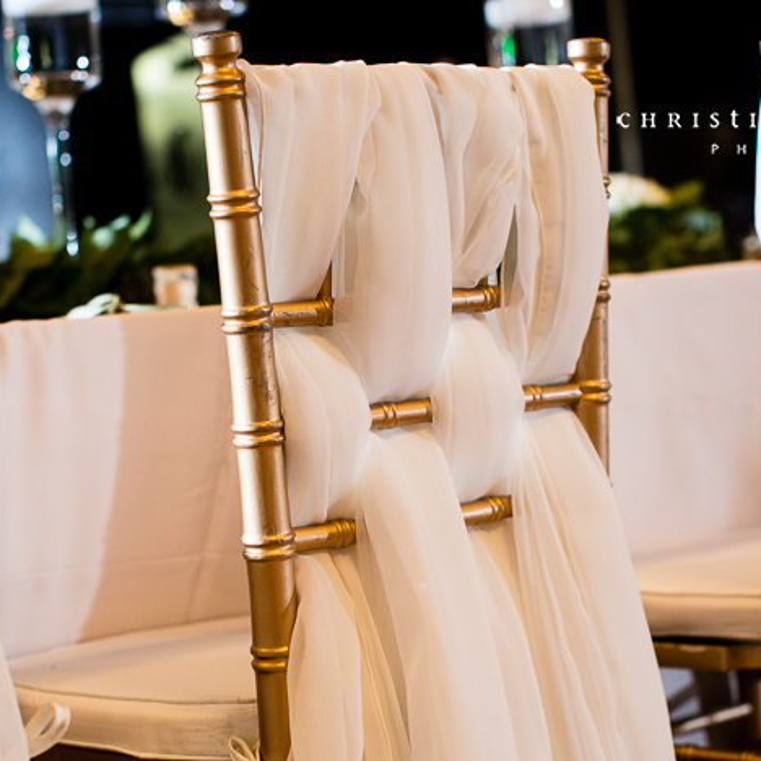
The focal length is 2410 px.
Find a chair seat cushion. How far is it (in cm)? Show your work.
Location: (152, 688)
Edge pixels: (18, 691), (252, 688)
Span in pixels = sqrt((252 - 18)**2 + (691 - 688)**2) = 234 px
Real span ~ 16.2 cm
Depth = focal length * real span / span in pixels = 2410 * 16.2 / 234 = 166.8 cm
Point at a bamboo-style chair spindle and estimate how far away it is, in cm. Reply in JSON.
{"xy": [252, 408], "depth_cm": 152.6}
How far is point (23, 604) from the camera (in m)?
1.800
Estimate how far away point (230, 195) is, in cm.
150.7
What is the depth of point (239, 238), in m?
1.512
